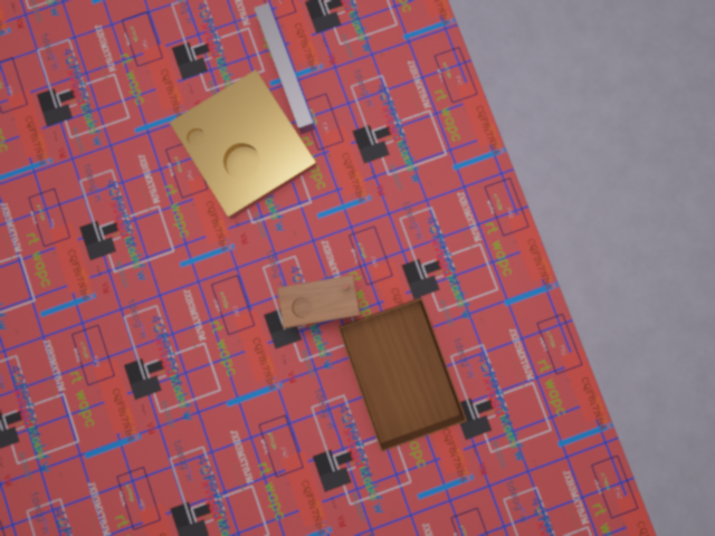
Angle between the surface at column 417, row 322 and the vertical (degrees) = 90
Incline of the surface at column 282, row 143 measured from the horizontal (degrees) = 0
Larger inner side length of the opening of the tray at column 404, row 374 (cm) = 13.9
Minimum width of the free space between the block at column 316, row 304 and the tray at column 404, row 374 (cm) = 0.7
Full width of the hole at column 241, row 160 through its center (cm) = 4.2
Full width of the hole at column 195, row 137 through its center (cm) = 2.2
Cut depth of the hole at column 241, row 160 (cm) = 1.3
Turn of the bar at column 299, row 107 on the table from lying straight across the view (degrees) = 70
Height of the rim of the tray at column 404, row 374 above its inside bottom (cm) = 2.3
